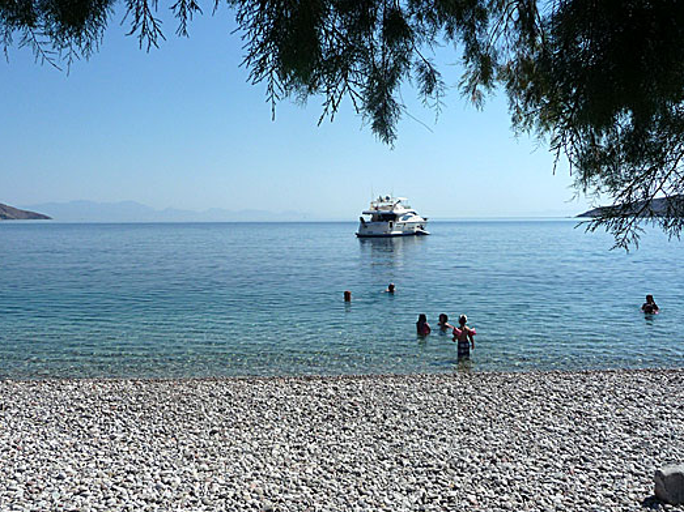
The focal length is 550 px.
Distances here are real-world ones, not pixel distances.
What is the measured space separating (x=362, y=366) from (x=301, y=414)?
15.8 feet

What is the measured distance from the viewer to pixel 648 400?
9.22 m

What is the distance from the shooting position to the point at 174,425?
8.09 m

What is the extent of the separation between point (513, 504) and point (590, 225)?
325 centimetres

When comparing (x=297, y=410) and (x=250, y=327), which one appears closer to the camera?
(x=297, y=410)

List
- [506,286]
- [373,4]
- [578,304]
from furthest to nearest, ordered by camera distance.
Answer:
[506,286] > [578,304] > [373,4]

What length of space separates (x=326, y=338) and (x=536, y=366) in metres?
6.08

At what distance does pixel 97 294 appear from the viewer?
27178 mm

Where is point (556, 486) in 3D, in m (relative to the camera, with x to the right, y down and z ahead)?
(2.27, 2.45, 5.92)

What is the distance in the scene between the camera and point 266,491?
583cm

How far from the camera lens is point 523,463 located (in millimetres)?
6556

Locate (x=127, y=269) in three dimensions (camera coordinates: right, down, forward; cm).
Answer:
(-1626, 105, 4113)

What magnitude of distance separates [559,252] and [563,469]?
58130 mm

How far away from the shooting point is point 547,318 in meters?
20.3

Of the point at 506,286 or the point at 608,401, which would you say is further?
the point at 506,286

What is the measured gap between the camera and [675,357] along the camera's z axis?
14.1 metres

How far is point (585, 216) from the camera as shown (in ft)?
12.4

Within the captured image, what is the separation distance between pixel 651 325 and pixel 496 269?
21612mm

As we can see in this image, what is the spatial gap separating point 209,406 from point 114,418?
1468 mm

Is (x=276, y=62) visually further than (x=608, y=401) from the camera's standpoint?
No

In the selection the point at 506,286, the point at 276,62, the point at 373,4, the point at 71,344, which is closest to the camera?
the point at 276,62

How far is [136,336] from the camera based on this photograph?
16964 mm

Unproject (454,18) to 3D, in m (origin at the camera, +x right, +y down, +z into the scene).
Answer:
(0.89, -1.88, 4.37)
